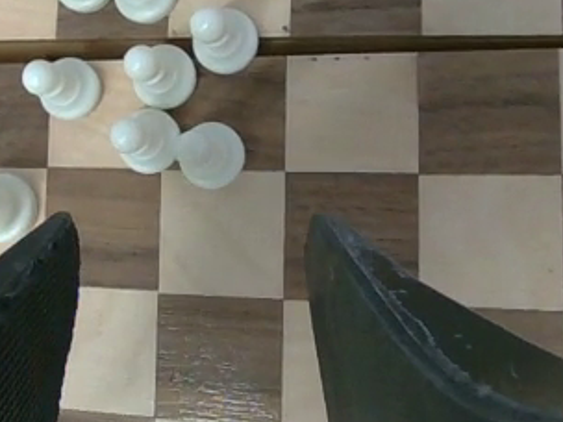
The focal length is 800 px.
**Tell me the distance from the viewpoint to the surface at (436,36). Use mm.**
189 mm

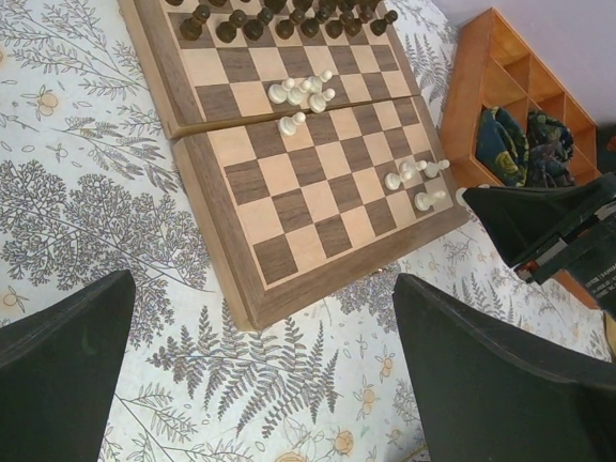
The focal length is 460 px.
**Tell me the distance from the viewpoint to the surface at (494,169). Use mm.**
497 mm

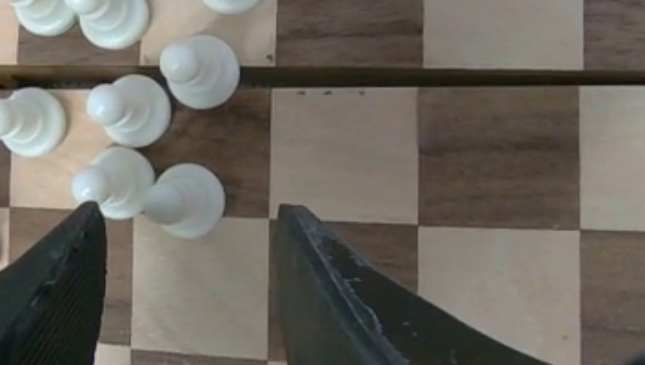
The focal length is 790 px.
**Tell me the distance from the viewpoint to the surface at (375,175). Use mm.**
167 mm

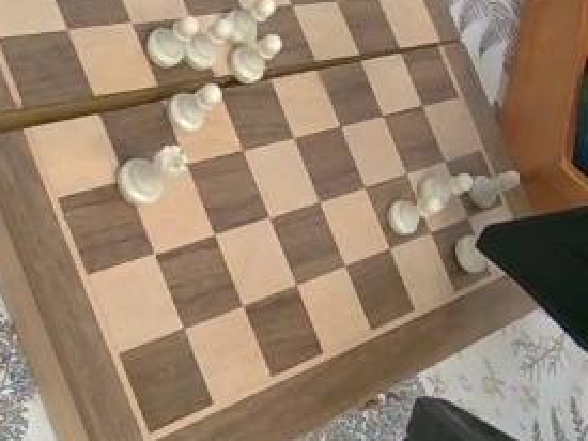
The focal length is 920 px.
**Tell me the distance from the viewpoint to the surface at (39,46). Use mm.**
338 mm

